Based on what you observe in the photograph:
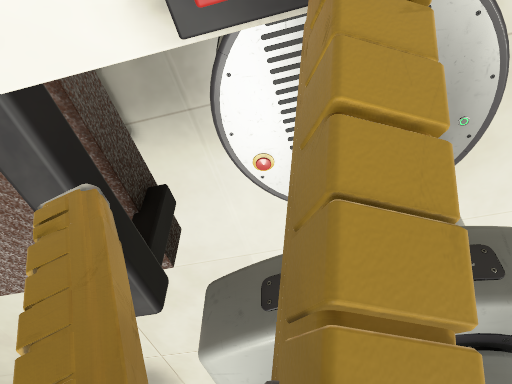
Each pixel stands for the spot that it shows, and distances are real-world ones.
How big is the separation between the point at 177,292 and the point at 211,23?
156.7 centimetres

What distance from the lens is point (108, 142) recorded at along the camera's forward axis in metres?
0.564

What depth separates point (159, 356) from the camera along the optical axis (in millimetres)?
1984

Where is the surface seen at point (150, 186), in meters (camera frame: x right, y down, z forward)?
(-0.168, -0.009, 0.667)

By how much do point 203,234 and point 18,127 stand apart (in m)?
1.091

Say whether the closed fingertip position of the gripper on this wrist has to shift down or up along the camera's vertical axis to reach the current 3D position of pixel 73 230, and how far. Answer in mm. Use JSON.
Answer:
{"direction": "down", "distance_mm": 22}

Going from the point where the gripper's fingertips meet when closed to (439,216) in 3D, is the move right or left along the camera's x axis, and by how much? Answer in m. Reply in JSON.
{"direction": "right", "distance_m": 0.018}

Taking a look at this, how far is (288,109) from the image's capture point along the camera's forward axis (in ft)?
2.717

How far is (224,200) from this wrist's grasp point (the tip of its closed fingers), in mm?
1190

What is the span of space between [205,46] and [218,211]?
0.543 meters

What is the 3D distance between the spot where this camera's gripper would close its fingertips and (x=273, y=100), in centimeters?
69.7

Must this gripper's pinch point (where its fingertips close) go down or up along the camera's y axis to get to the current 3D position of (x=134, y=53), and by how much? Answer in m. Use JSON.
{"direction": "up", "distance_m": 0.061}

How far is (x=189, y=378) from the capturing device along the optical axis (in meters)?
2.126

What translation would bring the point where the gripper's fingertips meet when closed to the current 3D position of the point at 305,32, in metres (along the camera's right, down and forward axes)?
(0.006, -0.022, -0.053)

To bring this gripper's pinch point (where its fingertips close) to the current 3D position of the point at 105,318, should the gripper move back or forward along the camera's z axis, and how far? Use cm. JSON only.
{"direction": "back", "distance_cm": 4.2}

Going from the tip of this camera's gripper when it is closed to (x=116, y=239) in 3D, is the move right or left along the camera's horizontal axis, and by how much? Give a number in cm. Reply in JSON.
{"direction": "left", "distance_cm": 4.8}

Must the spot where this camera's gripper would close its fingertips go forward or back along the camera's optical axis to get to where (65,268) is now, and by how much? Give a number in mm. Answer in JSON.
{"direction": "back", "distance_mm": 27}

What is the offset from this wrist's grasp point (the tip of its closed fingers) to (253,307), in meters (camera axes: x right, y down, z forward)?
(-0.006, 0.105, 0.201)

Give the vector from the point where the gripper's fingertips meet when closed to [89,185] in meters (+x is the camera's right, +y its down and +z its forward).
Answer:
(-0.061, 0.009, 0.005)

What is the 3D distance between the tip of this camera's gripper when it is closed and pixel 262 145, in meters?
0.751
